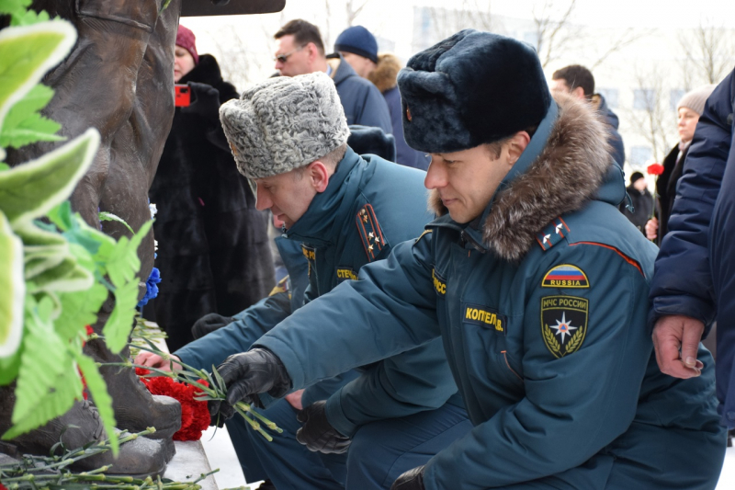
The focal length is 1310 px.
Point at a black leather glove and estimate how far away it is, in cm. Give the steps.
Position in the image: (249, 381)
Opposite edges: (209, 406), (280, 360)
Size in the image = sqrt((280 - 209)^2 + (406 - 360)^2) = 85 px
Real size ≈ 17.8 cm
Depth = focal length * real size / size in the image = 1310 * 17.8 / 85 = 274.3 cm
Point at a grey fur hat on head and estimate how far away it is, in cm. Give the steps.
Position in the image: (284, 124)
Opposite edges: (230, 143), (341, 104)
Size in the image = sqrt((341 - 230)^2 + (143 - 104)^2) = 118 px
Real size ≈ 28.9 cm
Depth = focal length * real size / size in the image = 1310 * 28.9 / 118 = 320.8 cm
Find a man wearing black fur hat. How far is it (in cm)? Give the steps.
Position in the image: (514, 294)
Opposite edges: (411, 59), (594, 489)
Size in the image = sqrt((594 - 411)^2 + (489 - 59)^2) = 467 px
Real size ≈ 93.5 cm
Depth = focal length * real size / size in the image = 1310 * 93.5 / 467 = 262.3 cm
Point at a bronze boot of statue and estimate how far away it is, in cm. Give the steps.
Position in the image: (135, 396)
Opposite edges: (86, 344), (171, 436)
Size in the image = sqrt((171 - 86)^2 + (436 - 344)^2) = 125 px
Real size ≈ 26.0 cm
Depth = focal length * real size / size in the image = 1310 * 26.0 / 125 = 272.5 cm
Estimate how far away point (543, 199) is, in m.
2.571
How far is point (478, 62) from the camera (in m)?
2.588
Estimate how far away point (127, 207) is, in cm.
257.8
